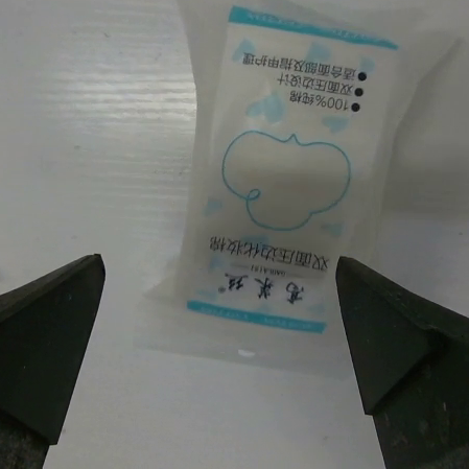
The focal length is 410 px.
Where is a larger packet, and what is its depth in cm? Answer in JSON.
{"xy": [304, 90], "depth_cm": 14.3}
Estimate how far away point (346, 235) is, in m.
0.157
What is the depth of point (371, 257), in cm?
19.4
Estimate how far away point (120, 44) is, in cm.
18.4
